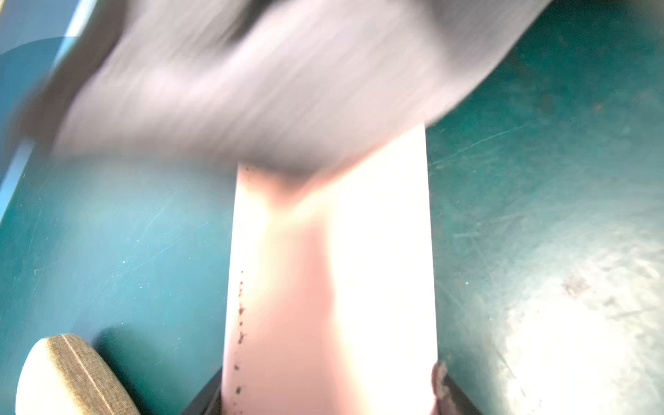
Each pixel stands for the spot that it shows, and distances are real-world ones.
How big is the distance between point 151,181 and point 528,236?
0.256 metres

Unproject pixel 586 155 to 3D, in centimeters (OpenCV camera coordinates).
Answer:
(9.4, -1.9, 8.5)

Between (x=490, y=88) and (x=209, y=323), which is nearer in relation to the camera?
(x=490, y=88)

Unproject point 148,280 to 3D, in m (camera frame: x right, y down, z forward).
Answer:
(-0.142, 0.052, 0.180)

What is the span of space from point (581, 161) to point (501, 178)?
25mm

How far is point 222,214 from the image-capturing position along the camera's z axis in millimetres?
156

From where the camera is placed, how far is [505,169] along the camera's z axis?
0.094 meters

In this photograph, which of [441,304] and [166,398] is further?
[166,398]

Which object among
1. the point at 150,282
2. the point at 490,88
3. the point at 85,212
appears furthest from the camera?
the point at 85,212

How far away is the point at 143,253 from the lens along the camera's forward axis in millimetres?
189

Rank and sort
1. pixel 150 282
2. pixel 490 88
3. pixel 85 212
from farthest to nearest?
pixel 85 212 → pixel 150 282 → pixel 490 88

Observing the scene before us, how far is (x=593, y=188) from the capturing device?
0.272ft

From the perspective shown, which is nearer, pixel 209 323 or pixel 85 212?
pixel 209 323

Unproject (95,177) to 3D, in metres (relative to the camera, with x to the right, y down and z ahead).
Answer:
(-0.245, -0.031, 0.242)

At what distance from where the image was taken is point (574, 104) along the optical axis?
3.46 inches

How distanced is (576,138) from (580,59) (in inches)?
1.15

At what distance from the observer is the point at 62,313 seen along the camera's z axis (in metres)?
0.237

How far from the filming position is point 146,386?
164 mm

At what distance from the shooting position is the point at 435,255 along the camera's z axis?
0.328ft

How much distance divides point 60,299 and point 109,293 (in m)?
0.104

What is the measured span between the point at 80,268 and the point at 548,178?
0.370 m

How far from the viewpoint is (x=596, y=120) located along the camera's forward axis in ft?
0.278

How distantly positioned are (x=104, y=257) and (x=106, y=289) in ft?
0.095
